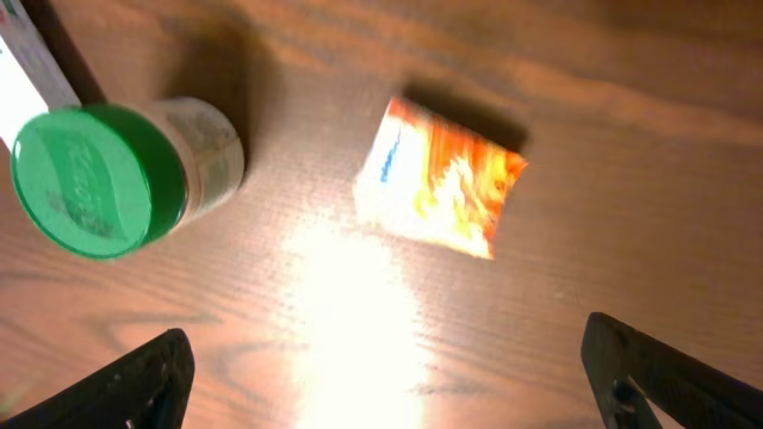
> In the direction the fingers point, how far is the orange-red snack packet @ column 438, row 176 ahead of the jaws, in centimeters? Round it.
11 cm
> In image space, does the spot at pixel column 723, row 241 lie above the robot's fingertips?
Yes
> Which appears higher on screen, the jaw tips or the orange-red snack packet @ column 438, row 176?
The orange-red snack packet @ column 438, row 176
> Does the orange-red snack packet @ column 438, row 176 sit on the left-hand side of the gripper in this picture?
No
